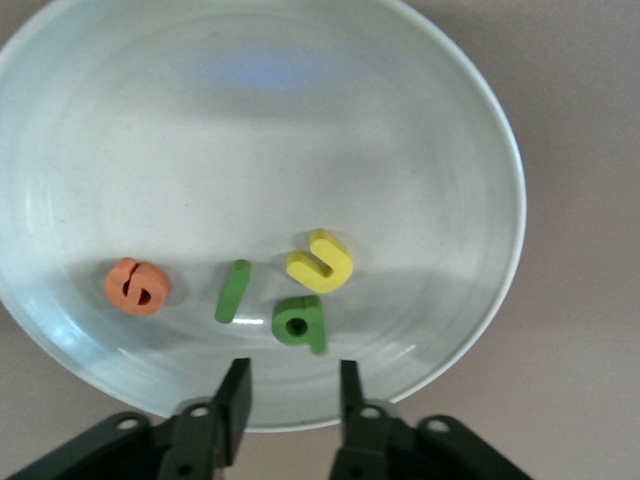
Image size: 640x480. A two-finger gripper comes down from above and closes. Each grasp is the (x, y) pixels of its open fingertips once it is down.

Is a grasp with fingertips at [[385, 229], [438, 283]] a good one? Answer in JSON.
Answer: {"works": false, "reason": "misses"}

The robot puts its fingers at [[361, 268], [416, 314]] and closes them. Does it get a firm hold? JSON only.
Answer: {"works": false, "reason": "misses"}

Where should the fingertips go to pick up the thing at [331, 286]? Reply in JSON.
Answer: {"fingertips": [[280, 228], [357, 287]]}

